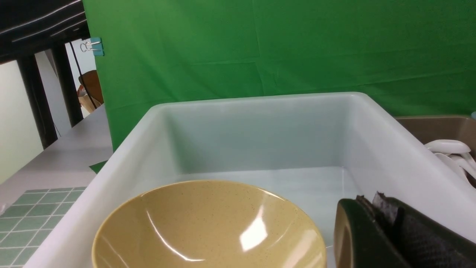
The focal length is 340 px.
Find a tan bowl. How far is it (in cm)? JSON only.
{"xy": [199, 223], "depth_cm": 42.0}
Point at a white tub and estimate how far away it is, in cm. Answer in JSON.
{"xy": [314, 146], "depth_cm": 65.6}
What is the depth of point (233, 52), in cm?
63.7
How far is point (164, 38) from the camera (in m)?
0.632
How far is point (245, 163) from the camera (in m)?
0.677
